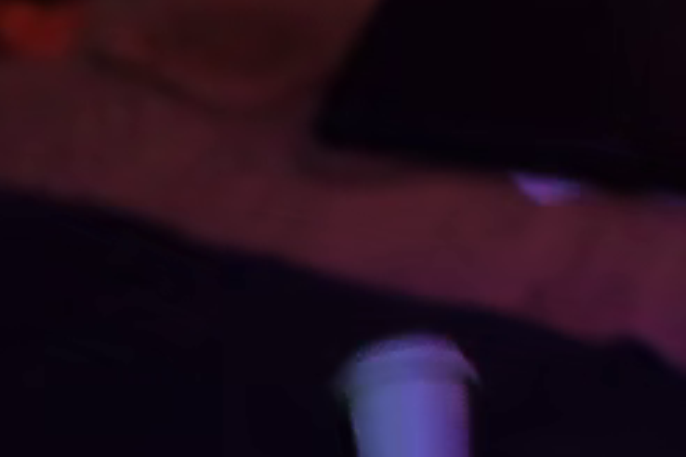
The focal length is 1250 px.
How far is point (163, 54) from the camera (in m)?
0.534
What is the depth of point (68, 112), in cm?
49.3
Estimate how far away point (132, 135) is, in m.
0.480
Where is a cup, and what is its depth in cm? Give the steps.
Position in the image: (405, 383)
Edge pixels: (356, 434), (467, 438)
Apparent size = sqrt((467 - 356)**2 + (438 - 434)**2) = 111 px
Physical size ~ 2.7 cm
Depth = focal length * physical size / apparent size = 1250 * 2.7 / 111 = 30.4 cm
